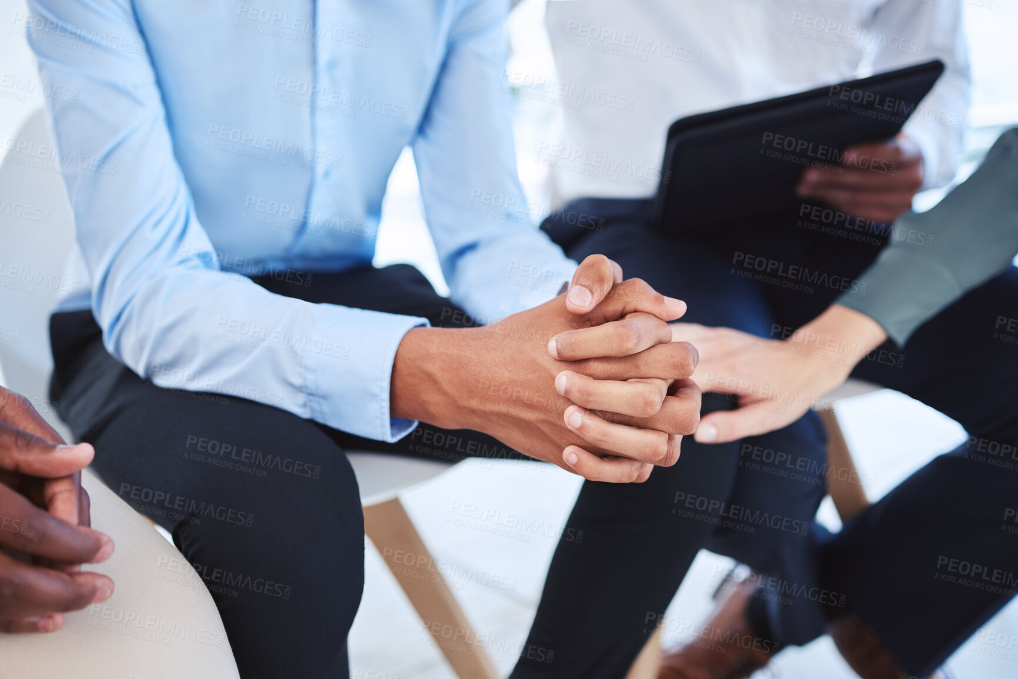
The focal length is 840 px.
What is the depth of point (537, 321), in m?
0.521
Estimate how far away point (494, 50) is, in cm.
70.5
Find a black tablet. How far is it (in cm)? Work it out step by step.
Location: (775, 147)
Edge pixels: (654, 203), (943, 70)
Apparent size = √((943 − 654)² + (203 − 70)²) = 318 px
Real size ≈ 24.5 cm
Depth = focal length × real size ÷ apparent size = 840 × 24.5 ÷ 318 = 64.7 cm
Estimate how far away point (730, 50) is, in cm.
84.5
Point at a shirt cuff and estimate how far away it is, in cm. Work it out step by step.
Location: (355, 370)
Edge pixels: (351, 308), (359, 436)
Apparent size = √((359 − 351)² + (436 − 308)²) = 128 px
Real size ≈ 8.0 cm
Depth = focal length × real size ÷ apparent size = 840 × 8.0 ÷ 128 = 52.5 cm
